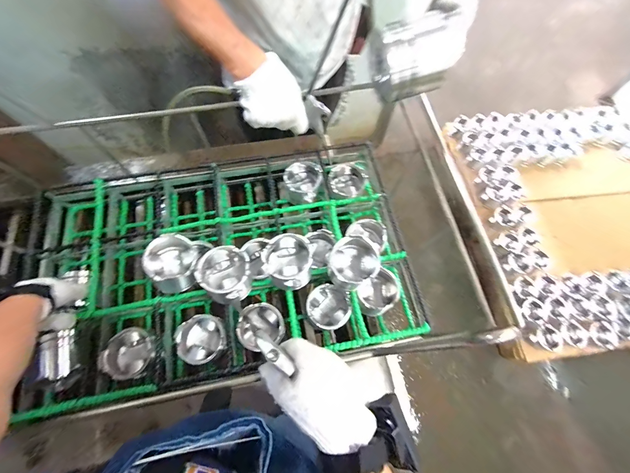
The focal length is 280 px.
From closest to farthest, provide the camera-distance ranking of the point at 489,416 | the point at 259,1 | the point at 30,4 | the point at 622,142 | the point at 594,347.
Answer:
the point at 259,1, the point at 30,4, the point at 594,347, the point at 489,416, the point at 622,142

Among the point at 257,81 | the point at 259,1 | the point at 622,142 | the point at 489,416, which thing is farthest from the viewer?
the point at 622,142

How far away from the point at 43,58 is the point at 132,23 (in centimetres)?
31.5

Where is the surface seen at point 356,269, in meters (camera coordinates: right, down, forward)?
(0.083, 0.065, 0.548)

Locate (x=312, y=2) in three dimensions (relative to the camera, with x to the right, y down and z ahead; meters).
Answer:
(-0.006, -0.456, 0.540)

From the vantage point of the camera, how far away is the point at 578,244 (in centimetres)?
125.0

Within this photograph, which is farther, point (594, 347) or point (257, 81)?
point (594, 347)

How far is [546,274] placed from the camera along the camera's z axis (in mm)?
1169

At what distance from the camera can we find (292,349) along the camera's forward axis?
0.336 m

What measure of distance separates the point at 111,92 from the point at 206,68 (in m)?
0.341

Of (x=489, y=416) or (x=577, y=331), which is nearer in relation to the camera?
(x=577, y=331)

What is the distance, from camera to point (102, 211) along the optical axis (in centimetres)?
66.1

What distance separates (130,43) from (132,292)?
2.724ft

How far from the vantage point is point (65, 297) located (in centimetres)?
50.4

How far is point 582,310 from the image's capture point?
112.2cm

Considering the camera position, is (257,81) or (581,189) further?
(581,189)

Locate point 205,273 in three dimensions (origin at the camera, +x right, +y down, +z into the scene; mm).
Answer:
(-213, 72, 540)

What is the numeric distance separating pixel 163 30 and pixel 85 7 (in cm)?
21.1

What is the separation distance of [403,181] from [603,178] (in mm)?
954

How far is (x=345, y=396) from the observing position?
0.305 metres

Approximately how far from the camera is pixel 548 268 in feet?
3.876

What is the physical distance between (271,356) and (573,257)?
1478mm

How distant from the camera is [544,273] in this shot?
117.3 cm
